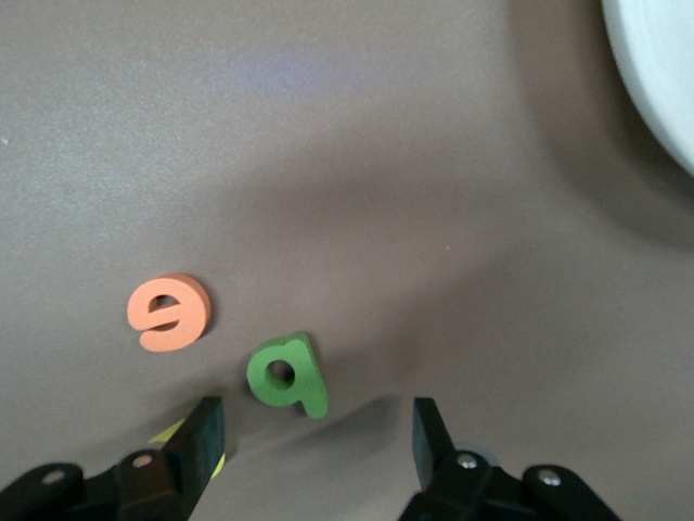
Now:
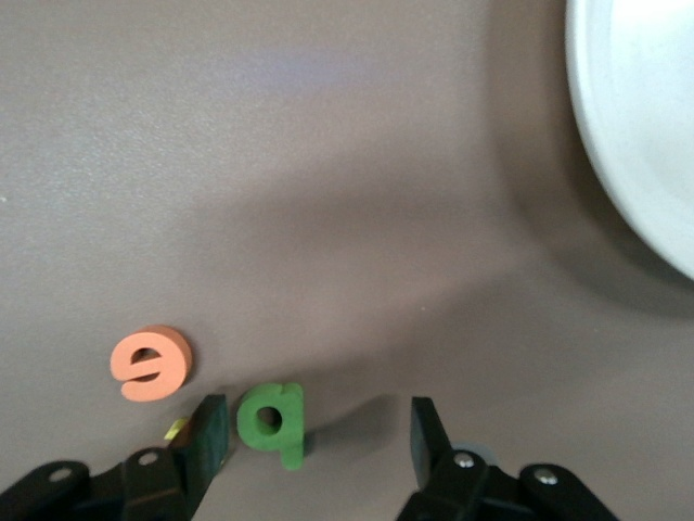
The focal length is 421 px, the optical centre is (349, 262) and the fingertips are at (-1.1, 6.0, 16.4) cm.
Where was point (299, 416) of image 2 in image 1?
[311, 362]
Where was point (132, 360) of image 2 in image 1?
[150, 309]
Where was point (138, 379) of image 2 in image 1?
[156, 328]
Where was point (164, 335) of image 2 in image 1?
[182, 282]
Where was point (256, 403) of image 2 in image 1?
[265, 357]
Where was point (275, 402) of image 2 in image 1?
[284, 353]
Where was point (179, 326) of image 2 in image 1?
[196, 273]
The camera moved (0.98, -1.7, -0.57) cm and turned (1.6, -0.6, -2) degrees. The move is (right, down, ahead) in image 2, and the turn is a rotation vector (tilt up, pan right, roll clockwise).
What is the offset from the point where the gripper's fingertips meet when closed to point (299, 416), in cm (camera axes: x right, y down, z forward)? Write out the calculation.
Match in image 1: (311, 362)
Lens distortion: small
Without the rotation = (311, 362) rotated by (-1.6, 0.6, 2) degrees = (311, 373)
Shift in y = 373 − 416 = -43 px
Pixels from centre = 373 − 262 = 111 px
Depth = (focal length × move down − pixels from centre × move ahead) / shift = (421 × (-1.7) − 111 × (-0.57)) / (-43) = (-715.7 − (-63.27)) / (-43) = -652.43 / (-43) = 15.2 cm
Right of the camera = (x − centre x) × depth / focal length = (299 − 349) × 15.2 / 421 = -1.8 cm
Down from the camera = (y − centre y) × depth / focal length = (416 − 262) × 15.2 / 421 = 5.6 cm
Offset = (right, down, depth) − fingertips = (-1.8, 5.6, 15.2) − (-1.1, 6.0, 16.4) = (-0.7, -0.4, -1.2) cm
If I closed now, would that point be between the fingertips? yes
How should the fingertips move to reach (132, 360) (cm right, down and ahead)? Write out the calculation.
Match in image 1: (150, 309)
Lens distortion: small
Without the rotation = (150, 309) rotated by (-1.6, 0.6, 2) degrees = (153, 314)
Shift in y = 314 − 360 = -46 px
Pixels from centre = 314 − 262 = 52 px
Depth = (focal length × move down − pixels from centre × move ahead) / shift = (421 × (-1.7) − 52 × (-0.57)) / (-46) = (-715.7 − (-29.64)) / (-46) = -686.06 / (-46) = 14.9 cm
Right of the camera = (x − centre x) × depth / focal length = (132 − 349) × 14.9 / 421 = -7.7 cm
Down from the camera = (y − centre y) × depth / focal length = (360 − 262) × 14.9 / 421 = 3.5 cm
Offset = (right, down, depth) − fingertips = (-7.7, 3.5, 14.9) − (-1.1, 6.0, 16.4) = (-6.6, -2.5, -1.5) cm
If I closed now, would that point be between the fingertips? no
